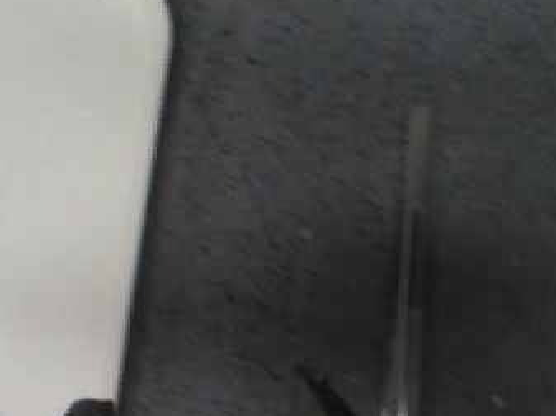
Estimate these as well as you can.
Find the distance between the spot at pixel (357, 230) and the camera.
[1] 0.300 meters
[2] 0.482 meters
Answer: 1
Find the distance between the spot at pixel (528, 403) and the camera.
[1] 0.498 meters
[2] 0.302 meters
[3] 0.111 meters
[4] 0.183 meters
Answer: 2
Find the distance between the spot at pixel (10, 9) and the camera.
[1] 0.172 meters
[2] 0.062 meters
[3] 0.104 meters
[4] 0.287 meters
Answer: 4
